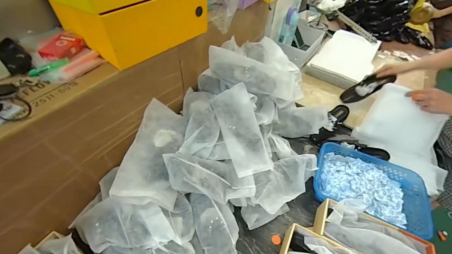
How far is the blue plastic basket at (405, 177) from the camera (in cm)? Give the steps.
Opposite edges: (314, 173), (431, 217)
True span across the line of sight ~ 43.7 cm
Apparent span = sqrt((431 - 314)**2 + (217 - 173)**2) = 125 px
Focal length ~ 210 px
Depth = focal length * true span / apparent span = 210 * 43.7 / 125 = 73.4 cm
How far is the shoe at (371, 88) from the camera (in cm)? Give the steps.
Opposite edges: (343, 103), (394, 75)
True span across the line of sight ~ 26.3 cm
Apparent span = sqrt((394 - 343)**2 + (103 - 75)**2) = 58 px
Depth = focal length * true span / apparent span = 210 * 26.3 / 58 = 95.2 cm
